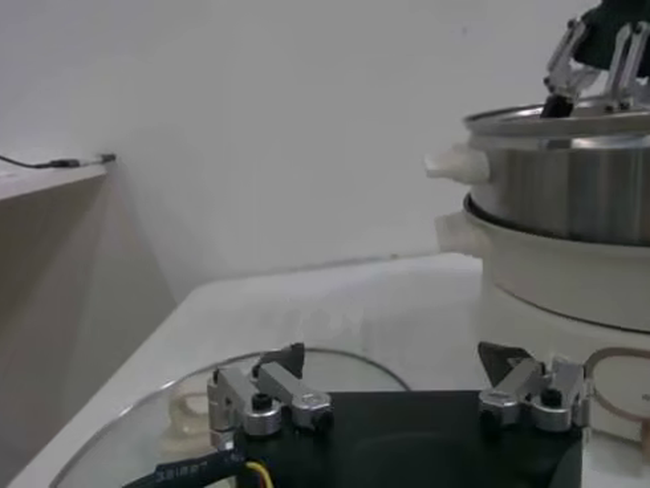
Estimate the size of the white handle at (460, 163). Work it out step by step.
Real span ≈ 4.8 cm
Opposite edges: (425, 163), (488, 163)
Apparent span = 488 - 425 = 63 px
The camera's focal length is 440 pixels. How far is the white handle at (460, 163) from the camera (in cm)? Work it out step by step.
Depth = focal length · real span / apparent span = 440 · 4.8 / 63 = 33.5 cm
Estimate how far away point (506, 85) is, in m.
0.620
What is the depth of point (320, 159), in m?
0.655
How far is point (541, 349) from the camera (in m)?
0.312
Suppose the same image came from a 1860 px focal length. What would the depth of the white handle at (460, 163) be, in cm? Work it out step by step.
Depth = focal length · real span / apparent span = 1860 · 4.8 / 63 = 141.7 cm
